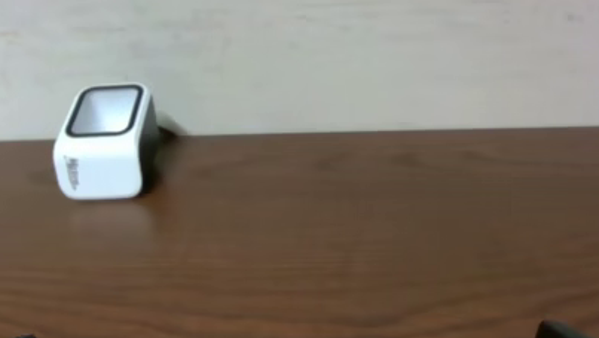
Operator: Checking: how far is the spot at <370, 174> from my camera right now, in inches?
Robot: 20.2
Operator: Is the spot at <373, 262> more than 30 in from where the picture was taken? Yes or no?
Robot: no
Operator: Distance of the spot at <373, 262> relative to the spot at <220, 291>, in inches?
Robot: 4.8
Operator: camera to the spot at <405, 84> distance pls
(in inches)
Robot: 23.0
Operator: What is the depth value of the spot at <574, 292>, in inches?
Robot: 13.6
